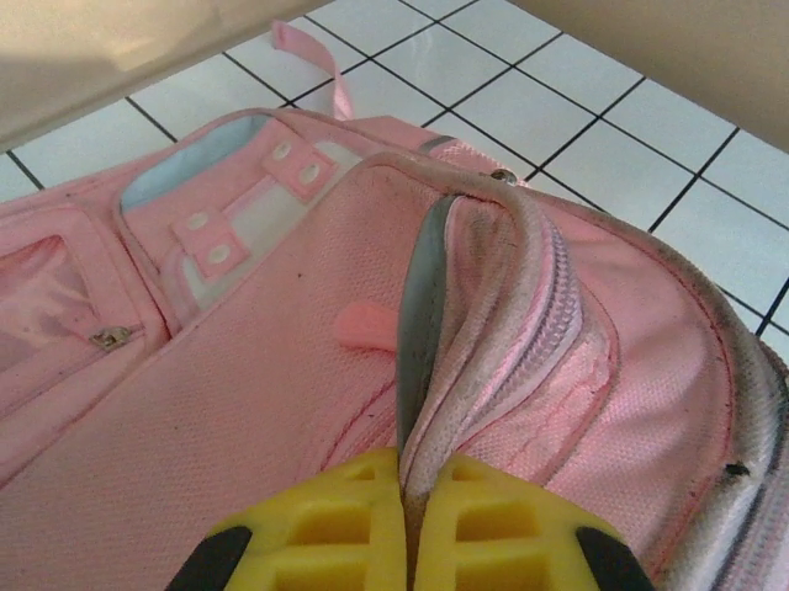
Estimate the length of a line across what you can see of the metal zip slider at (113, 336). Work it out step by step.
True size ≈ 2.0 cm
Edge pixels: (96, 345), (129, 330)
Size in the image = √((129 − 96)² + (345 − 330)²) = 36 px
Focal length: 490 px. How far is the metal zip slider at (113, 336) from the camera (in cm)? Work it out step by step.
Depth = focal length × true size / size in the image = 490 × 2.0 / 36 = 27.2 cm
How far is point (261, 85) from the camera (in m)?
0.44
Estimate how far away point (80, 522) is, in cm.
22.5
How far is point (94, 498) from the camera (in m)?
0.23
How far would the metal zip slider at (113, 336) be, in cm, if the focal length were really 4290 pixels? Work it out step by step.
Depth = focal length × true size / size in the image = 4290 × 2.0 / 36 = 238.3 cm
